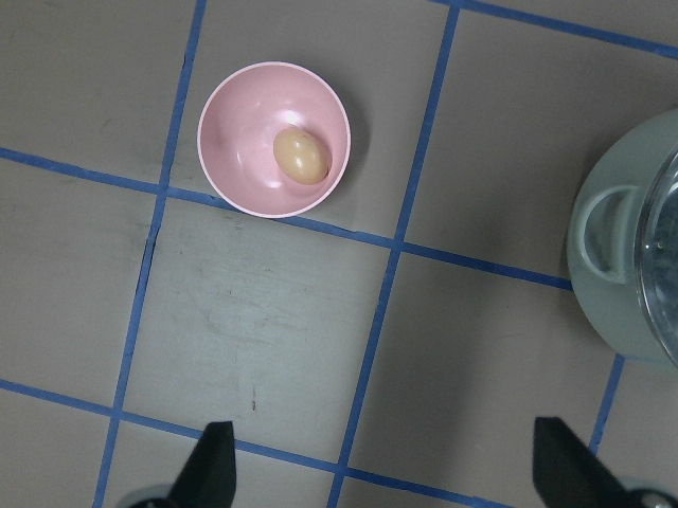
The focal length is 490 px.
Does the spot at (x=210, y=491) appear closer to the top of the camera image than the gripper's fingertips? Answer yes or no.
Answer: No.
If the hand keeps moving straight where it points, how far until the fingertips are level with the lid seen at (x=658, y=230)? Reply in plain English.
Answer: Measured along the approach axis, the fingertips are short of the lid seen at (x=658, y=230) by 20.7 cm.
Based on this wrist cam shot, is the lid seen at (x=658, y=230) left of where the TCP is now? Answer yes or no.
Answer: No.
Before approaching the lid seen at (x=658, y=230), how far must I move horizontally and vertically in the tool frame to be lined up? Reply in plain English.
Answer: Aligning the claw with the lid seen at (x=658, y=230) in the end effector's frame takes 22.1 cm right and 5.5 cm up.
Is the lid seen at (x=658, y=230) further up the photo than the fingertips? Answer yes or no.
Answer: Yes.
